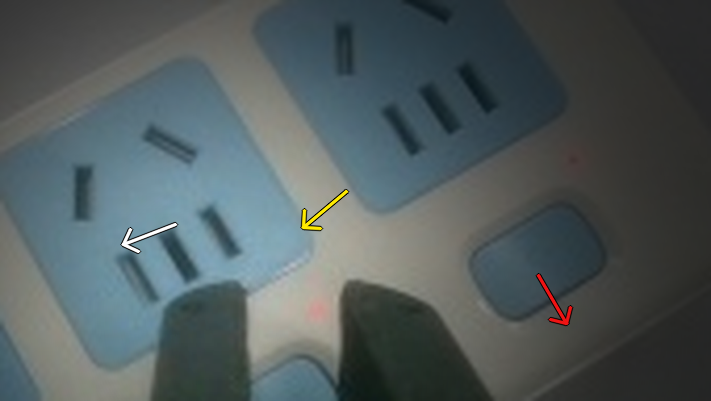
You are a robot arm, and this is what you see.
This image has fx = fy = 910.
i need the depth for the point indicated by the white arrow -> 4.7 in
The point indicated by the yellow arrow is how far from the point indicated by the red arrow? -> 1.5 in
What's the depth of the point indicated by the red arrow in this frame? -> 5.0 in
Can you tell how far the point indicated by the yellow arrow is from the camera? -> 4.9 in
